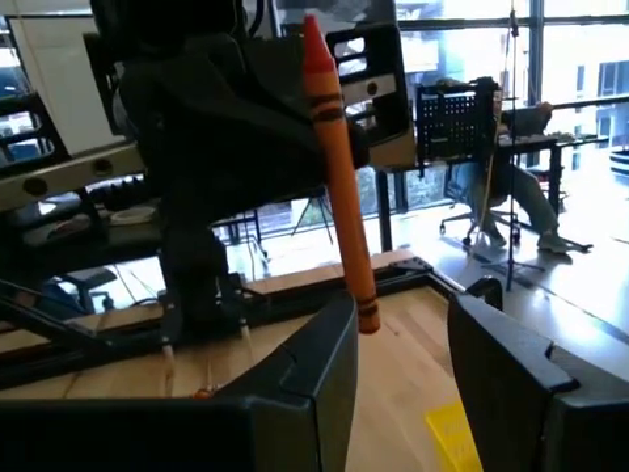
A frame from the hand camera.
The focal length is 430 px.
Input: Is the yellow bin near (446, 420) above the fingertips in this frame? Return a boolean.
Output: false
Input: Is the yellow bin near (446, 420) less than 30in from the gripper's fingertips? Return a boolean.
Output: true
